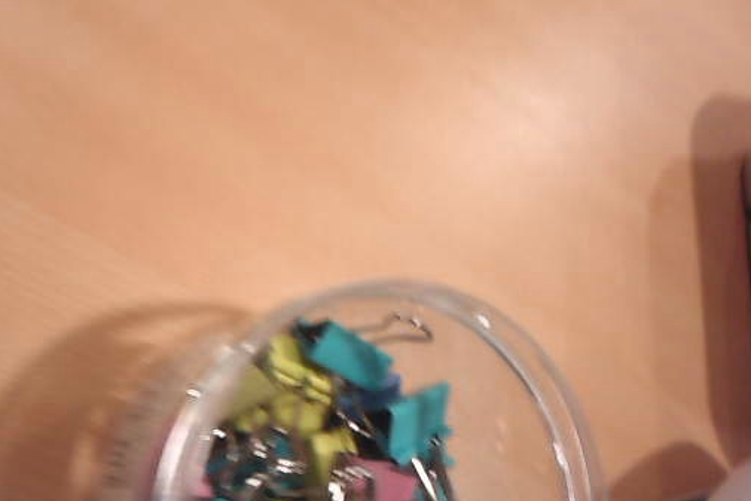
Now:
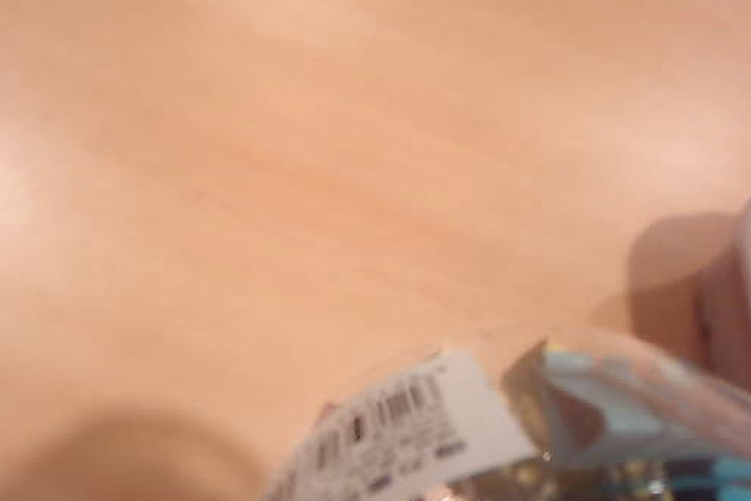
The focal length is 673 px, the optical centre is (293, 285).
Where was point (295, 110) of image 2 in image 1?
out of view
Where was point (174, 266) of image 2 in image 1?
[273, 16]
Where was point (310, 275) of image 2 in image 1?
[417, 66]
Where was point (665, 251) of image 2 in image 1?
[716, 125]
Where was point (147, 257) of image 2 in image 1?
out of view
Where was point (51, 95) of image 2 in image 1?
out of view
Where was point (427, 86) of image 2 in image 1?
out of view
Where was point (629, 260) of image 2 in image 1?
[690, 126]
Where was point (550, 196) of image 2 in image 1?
[632, 45]
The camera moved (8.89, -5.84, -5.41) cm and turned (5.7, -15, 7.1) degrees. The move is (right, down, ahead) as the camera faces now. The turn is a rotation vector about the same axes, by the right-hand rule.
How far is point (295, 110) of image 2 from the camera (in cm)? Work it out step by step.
Match in image 1: out of view, so can't triangulate
Estimated depth ≈ 30.6 cm
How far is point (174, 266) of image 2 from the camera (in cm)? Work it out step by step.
Match in image 1: (273, 16)
Lens distortion: small
Without the rotation = (273, 16) rotated by (-5.7, 15, -7.1) degrees = (420, 80)
Parallax in x = 420 − 174 = 246 px
Pixels from centre = 420 − 293 = 127 px
Depth = (focal length × move right − pixels from centre × move ahead) / parallax = (673 × 8.89 − 127 × (-5.41)) / 246 = (5982.97 − (-687.07)) / 246 = 6670.04 / 246 = 27.1 cm
